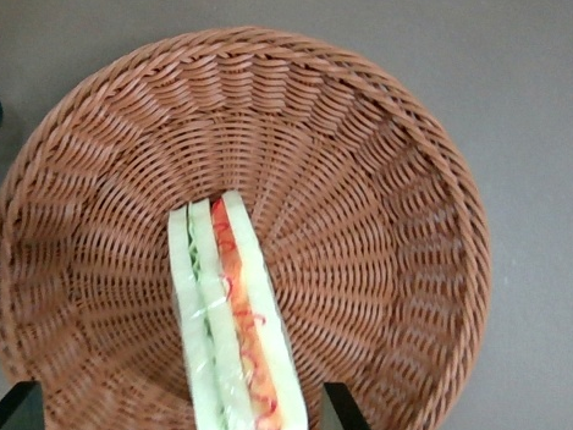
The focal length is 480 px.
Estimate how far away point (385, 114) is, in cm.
26.5
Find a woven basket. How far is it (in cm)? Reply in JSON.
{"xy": [354, 183], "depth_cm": 30.5}
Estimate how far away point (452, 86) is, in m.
0.32
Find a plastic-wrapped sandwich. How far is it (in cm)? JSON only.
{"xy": [246, 392], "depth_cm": 21.9}
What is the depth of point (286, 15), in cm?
30.7
